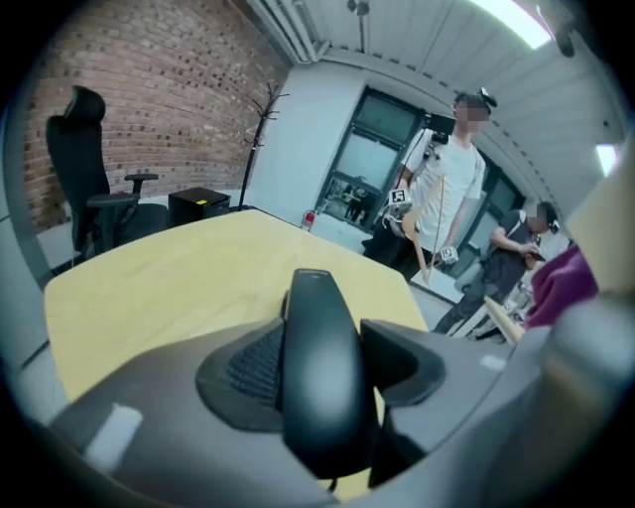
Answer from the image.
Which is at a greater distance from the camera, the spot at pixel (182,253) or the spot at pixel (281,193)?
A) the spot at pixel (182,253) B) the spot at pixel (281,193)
B

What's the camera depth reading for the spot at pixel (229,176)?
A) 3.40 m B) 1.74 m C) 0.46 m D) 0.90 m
B

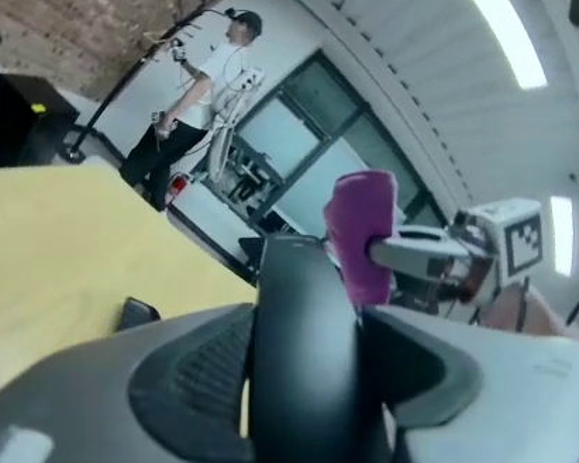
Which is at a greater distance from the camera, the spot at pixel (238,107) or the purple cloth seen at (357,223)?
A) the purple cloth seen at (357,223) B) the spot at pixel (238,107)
B

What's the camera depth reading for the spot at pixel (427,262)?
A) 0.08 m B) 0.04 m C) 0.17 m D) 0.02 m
C

